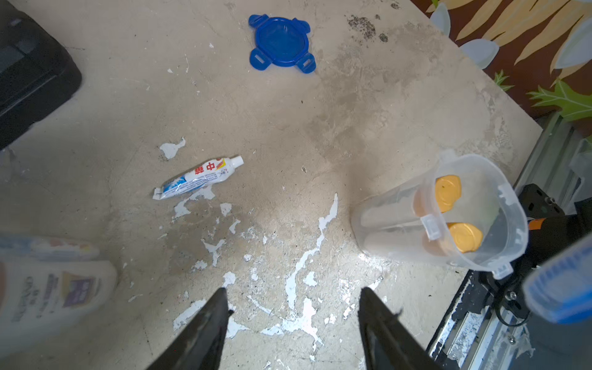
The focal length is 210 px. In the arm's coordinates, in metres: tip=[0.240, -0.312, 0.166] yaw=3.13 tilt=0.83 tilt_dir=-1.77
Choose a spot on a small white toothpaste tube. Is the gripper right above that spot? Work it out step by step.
Small white toothpaste tube: at (214, 171)
Spot straight below the gripper: (268, 278)
Gap right in the image: about -0.069 m
Gap up in the image: about 0.112 m
Image right, in the arm's axes = (cos(yaw), sin(yaw)) = (cos(3.13), sin(3.13)) = (-1.000, 0.012)
Image up, in the arm's axes = (-sin(yaw), cos(yaw)) = (-0.012, -1.000)
Move = gap right * image right + gap up * image up = -0.069 * (-1.000, 0.012) + 0.112 * (-0.012, -1.000) = (0.068, -0.113) m
Goal = tip + move = (0.240, -0.312) + (0.068, -0.113) = (0.308, -0.425) m
Length of the move = sqrt(0.068^2 + (-0.113)^2) = 0.132 m
Lined up (within 0.02 m)? 0.132 >= 0.02, so no
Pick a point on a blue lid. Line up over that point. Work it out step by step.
Blue lid: at (280, 34)
Spot straight below the gripper: (268, 278)
Gap right in the image: about 0.006 m
Gap up in the image: about 0.340 m
Image right, in the arm's axes = (cos(yaw), sin(yaw)) = (cos(3.13), sin(3.13)) = (-1.000, 0.012)
Image up, in the arm's axes = (-sin(yaw), cos(yaw)) = (-0.012, -1.000)
Move = gap right * image right + gap up * image up = 0.006 * (-1.000, 0.012) + 0.340 * (-0.012, -1.000) = (-0.010, -0.340) m
Goal = tip + move = (0.240, -0.312) + (-0.010, -0.340) = (0.230, -0.652) m
Length of the move = sqrt((-0.010)^2 + (-0.340)^2) = 0.340 m
Already lined up (within 0.02 m)? 0.340 >= 0.02, so no
